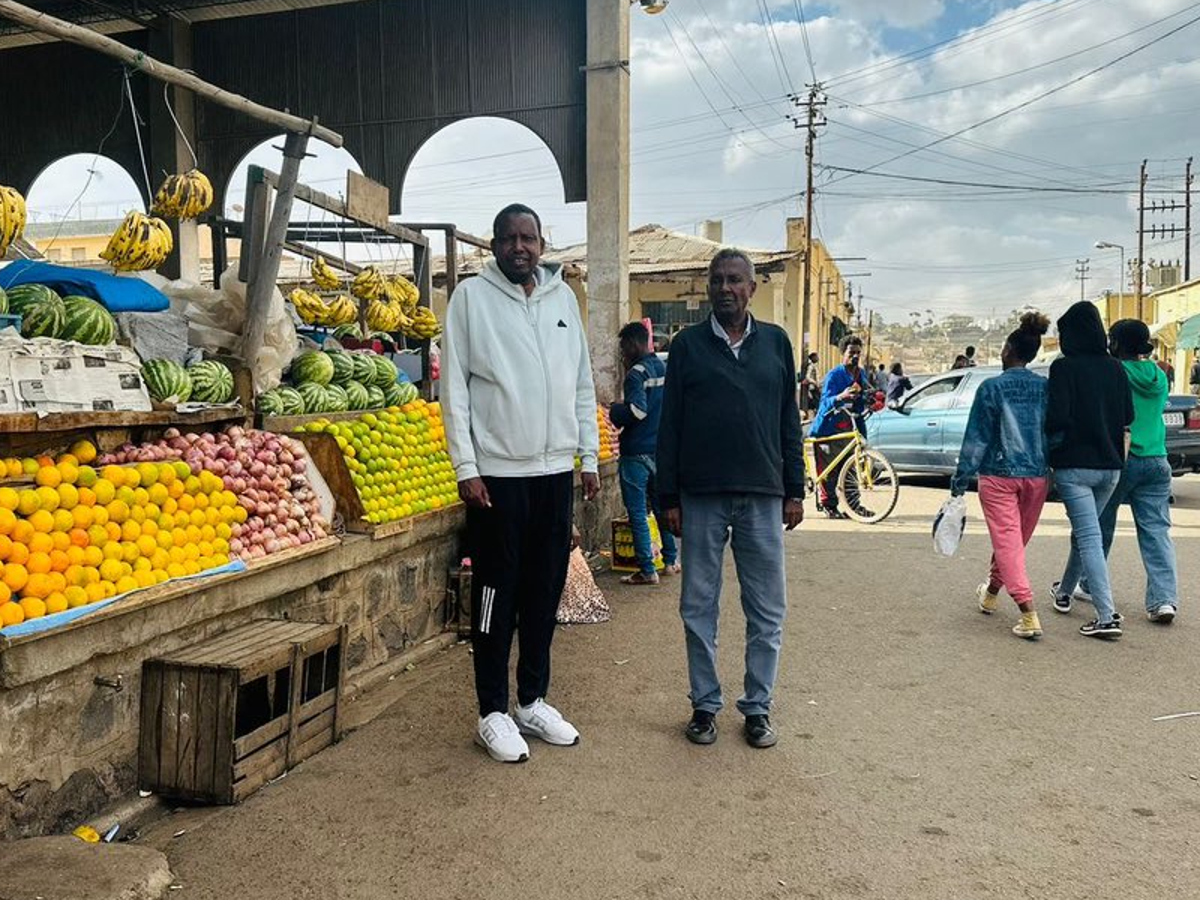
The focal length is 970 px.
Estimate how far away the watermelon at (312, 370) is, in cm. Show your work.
Edge pixels: (290, 368), (335, 368)
Physical span ≈ 29.3 cm
Span in the image = 335 − 290 = 45 px
Distance from the camera = focal length × physical span ÷ span in the image = 970 × 29.3 ÷ 45 = 631.6 cm
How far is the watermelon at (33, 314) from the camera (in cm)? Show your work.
Edge pixels: (8, 305), (64, 305)
Physical span ≈ 26.5 cm
Span in the image = 64 − 8 = 56 px
Distance from the camera = focal length × physical span ÷ span in the image = 970 × 26.5 ÷ 56 = 459.0 cm
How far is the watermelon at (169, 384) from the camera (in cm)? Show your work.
Edge pixels: (144, 381), (191, 381)
Physical span ≈ 24.0 cm
Span in the image = 191 − 144 = 47 px
Distance from the camera = focal length × physical span ÷ span in the image = 970 × 24.0 ÷ 47 = 495.3 cm
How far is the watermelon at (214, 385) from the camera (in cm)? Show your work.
Edge pixels: (191, 382), (235, 382)
Physical span ≈ 24.0 cm
Span in the image = 235 − 191 = 44 px
Distance from the camera = focal length × physical span ÷ span in the image = 970 × 24.0 ÷ 44 = 529.1 cm
